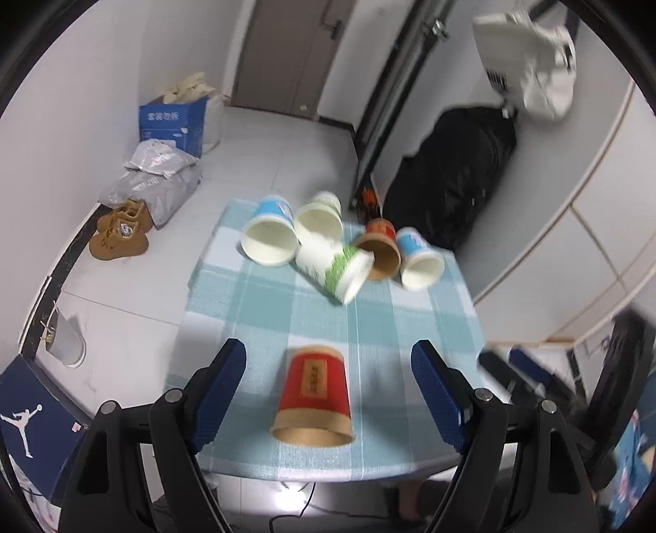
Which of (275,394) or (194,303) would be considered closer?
(275,394)

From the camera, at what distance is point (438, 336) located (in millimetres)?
331

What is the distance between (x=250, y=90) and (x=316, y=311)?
2.40 m

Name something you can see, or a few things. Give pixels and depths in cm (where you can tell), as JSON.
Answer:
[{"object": "Jordan box", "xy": [29, 418]}, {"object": "checked table", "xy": [253, 312], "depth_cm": 27.3}, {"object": "tan band", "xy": [313, 420]}, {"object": "blue box", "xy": [172, 125], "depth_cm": 81.2}]

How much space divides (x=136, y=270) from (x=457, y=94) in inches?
49.67

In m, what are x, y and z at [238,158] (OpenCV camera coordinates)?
(-0.504, -0.686, 1.256)

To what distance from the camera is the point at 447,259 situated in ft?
1.52

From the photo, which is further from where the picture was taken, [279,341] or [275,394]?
[279,341]

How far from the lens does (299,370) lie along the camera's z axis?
0.653 feet

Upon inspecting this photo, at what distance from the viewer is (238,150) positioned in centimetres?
131.5

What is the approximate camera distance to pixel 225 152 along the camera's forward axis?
1.27 metres

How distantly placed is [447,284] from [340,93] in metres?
2.22

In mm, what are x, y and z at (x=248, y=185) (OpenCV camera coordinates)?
(-379, -455, 1121)

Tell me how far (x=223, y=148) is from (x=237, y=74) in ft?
3.69

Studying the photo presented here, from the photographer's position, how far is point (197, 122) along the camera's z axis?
92.4cm

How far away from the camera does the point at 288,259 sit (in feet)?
1.06

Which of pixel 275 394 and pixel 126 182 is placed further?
pixel 126 182

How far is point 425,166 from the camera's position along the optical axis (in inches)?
21.55
